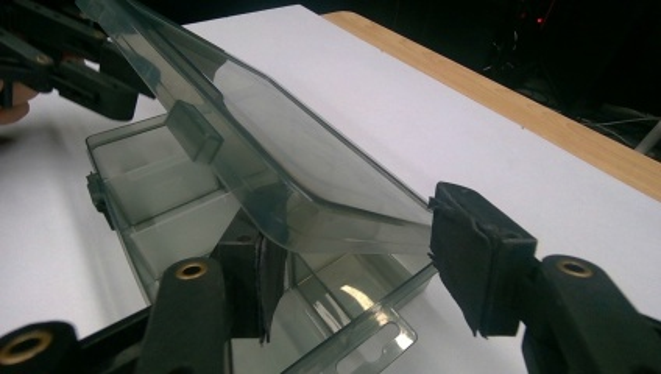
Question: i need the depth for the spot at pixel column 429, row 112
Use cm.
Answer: 33.8 centimetres

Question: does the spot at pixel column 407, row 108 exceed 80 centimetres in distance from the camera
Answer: no

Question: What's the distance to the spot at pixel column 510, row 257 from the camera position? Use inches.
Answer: 2.7 inches

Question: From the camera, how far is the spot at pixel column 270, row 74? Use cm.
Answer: 37.8 centimetres

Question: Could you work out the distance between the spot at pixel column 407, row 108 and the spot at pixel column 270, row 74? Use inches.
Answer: 6.1 inches

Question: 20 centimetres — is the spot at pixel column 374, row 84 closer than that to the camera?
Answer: no

